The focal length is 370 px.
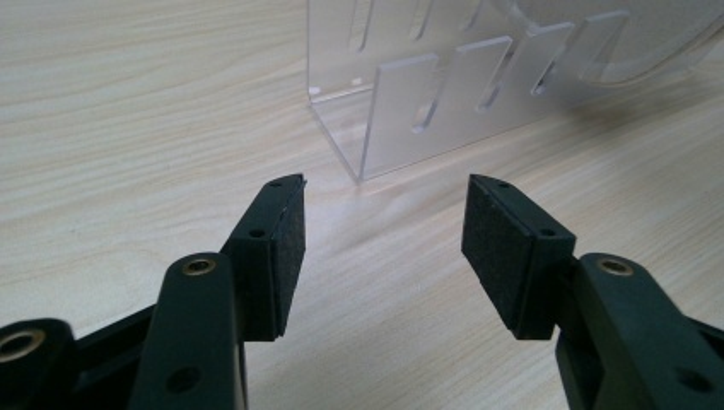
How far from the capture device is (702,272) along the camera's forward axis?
18.3 centimetres

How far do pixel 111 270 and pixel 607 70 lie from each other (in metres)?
0.260

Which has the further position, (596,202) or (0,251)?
(596,202)

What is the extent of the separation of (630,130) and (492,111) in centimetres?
11.5

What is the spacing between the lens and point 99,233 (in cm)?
15.9

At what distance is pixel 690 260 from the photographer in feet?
0.612

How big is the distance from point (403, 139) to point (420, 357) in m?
0.097

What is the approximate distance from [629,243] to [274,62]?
0.228 m

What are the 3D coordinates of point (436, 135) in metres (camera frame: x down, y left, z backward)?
(-0.035, -0.038, -0.188)

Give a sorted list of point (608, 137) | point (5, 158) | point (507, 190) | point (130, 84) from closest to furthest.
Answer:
1. point (507, 190)
2. point (5, 158)
3. point (130, 84)
4. point (608, 137)

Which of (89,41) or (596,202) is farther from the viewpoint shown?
(89,41)

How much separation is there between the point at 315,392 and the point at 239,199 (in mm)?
92

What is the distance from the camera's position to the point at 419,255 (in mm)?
170

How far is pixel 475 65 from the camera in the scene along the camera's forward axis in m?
0.159

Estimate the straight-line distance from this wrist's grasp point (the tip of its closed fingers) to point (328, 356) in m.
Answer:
0.067

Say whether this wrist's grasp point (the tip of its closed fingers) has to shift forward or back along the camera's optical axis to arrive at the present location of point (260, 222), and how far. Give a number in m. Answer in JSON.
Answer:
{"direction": "back", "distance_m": 0.028}

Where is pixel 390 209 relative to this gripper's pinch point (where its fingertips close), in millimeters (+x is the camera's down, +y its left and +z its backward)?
(0, -4, -71)

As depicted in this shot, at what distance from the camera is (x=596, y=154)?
223 millimetres

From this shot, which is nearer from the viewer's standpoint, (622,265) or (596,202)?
(622,265)

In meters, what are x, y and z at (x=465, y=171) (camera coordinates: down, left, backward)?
(-0.018, -0.056, -0.203)

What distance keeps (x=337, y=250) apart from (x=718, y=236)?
0.669 feet

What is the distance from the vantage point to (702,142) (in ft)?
0.792

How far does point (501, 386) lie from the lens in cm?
14.2

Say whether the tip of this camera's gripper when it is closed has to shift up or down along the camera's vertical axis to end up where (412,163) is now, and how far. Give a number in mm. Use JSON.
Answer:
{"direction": "up", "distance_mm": 25}

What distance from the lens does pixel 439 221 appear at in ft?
0.598

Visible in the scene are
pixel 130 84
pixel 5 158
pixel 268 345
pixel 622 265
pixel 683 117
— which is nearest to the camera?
pixel 622 265

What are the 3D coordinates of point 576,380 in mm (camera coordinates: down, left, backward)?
(32, -39, -67)
